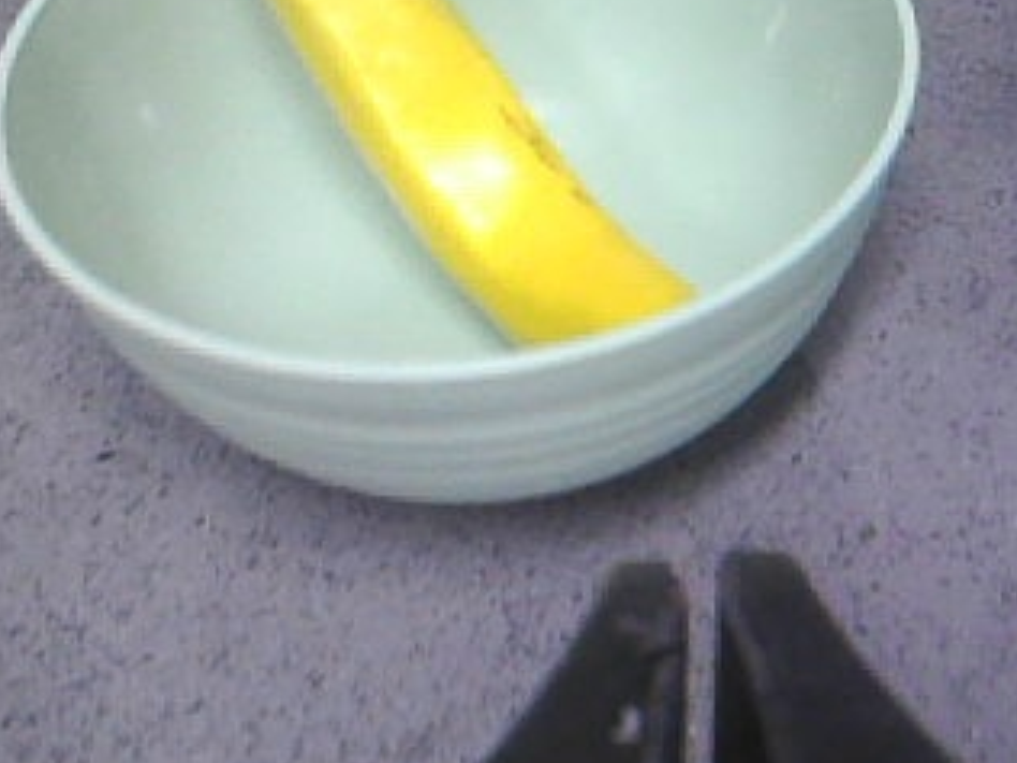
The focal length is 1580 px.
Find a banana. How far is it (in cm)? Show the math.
Pixel: (442, 127)
Endpoints: (345, 123), (468, 30)
Span in pixels = √((468 - 345)² + (123 - 30)²) = 154 px
Physical span ≈ 3.6 cm
Depth = focal length × physical span / span in pixels = 1580 × 3.6 / 154 = 36.9 cm
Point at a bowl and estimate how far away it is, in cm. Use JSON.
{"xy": [699, 20], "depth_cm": 41.3}
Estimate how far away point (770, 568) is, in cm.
10.9
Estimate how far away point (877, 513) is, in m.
0.364
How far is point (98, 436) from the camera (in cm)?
37.6
